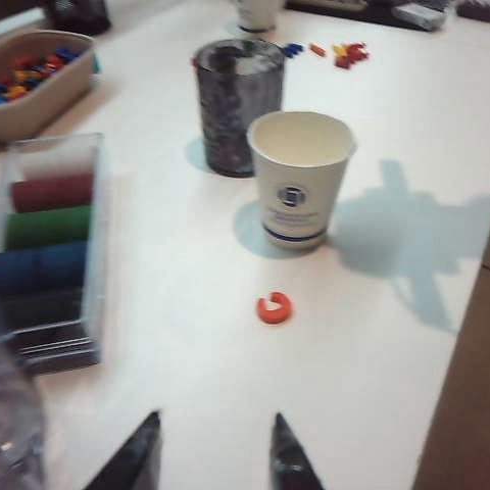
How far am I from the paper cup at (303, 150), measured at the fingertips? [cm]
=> 28.7
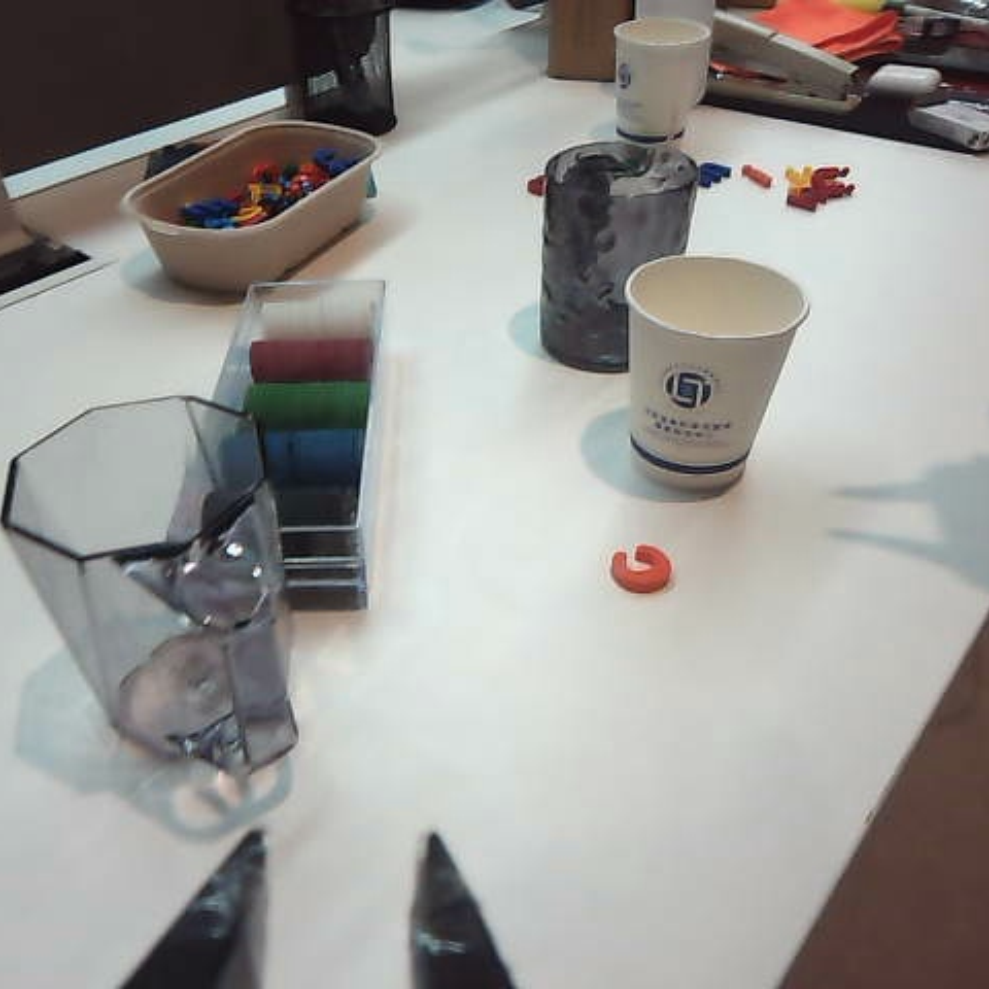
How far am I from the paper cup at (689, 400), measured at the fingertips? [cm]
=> 32.7
